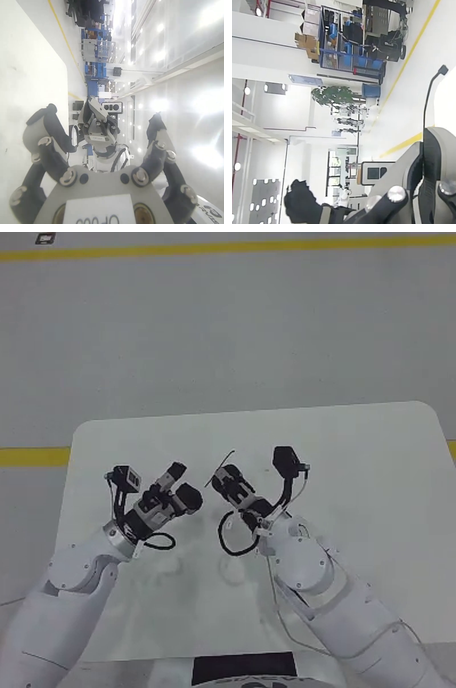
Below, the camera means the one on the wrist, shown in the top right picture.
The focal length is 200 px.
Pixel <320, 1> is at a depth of 589.1 centimeters.
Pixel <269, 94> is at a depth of 768.8 centimeters.
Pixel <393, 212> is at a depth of 7.4 centimeters.
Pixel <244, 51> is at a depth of 543.7 centimeters.
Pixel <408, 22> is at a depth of 350.2 centimeters.
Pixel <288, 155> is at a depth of 731.2 centimeters.
